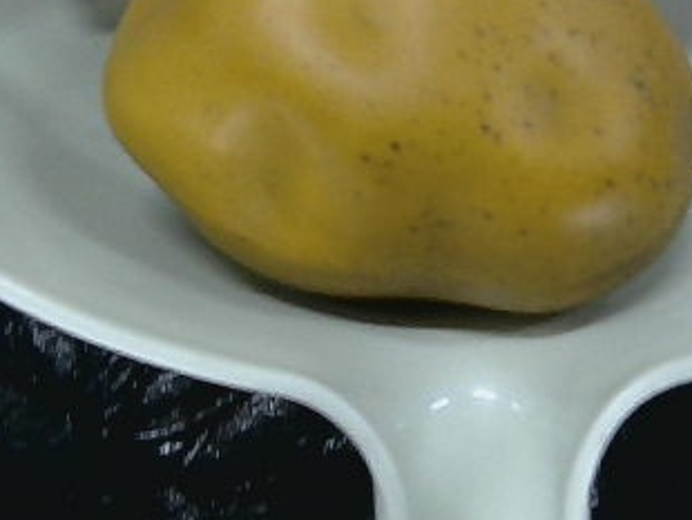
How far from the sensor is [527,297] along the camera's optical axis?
0.150 meters

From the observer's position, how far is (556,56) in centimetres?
13.9

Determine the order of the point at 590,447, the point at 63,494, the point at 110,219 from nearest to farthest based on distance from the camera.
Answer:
the point at 590,447
the point at 110,219
the point at 63,494

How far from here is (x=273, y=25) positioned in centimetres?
13.6

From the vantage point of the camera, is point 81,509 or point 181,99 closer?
point 181,99

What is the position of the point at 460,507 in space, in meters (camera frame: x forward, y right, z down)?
(0.137, 0.015, 0.033)

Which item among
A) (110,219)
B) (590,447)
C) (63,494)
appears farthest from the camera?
(63,494)

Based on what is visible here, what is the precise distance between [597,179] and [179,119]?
0.057m

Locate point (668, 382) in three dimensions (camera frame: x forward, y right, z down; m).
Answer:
(0.138, 0.044, 0.017)

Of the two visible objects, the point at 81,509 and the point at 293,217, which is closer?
the point at 293,217

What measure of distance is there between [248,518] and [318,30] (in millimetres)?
210

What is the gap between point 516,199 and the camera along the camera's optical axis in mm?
138

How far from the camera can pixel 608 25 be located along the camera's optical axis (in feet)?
0.468

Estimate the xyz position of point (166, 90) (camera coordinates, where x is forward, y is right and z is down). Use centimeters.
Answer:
(14.4, -2.5, -2.3)

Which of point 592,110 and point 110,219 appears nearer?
point 592,110

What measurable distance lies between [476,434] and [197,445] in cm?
18.2

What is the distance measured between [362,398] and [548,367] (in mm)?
27

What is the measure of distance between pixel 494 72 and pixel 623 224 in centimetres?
2.8

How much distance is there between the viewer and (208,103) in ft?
0.463

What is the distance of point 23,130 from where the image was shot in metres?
0.175

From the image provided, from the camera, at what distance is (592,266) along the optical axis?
5.72 inches

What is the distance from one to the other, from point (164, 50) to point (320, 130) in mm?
26

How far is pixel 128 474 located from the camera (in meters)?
0.312
